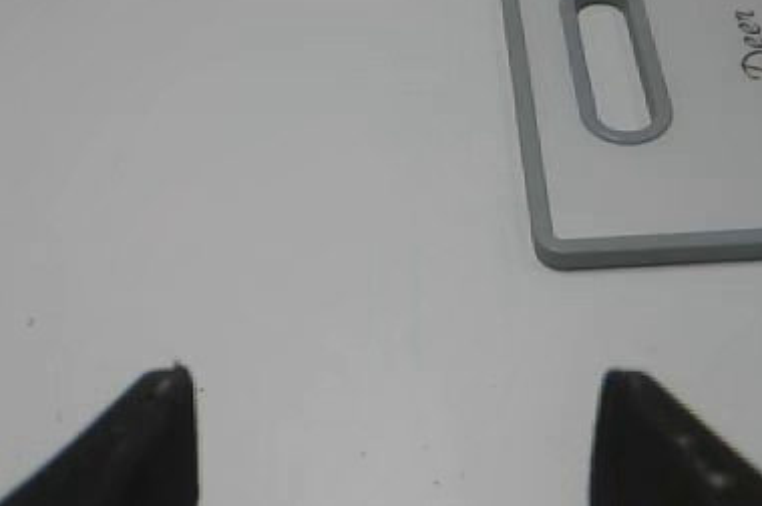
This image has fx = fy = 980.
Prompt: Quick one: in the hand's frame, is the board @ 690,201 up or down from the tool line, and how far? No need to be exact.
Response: down 0.08 meters

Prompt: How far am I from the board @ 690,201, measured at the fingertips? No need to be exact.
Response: 0.31 meters

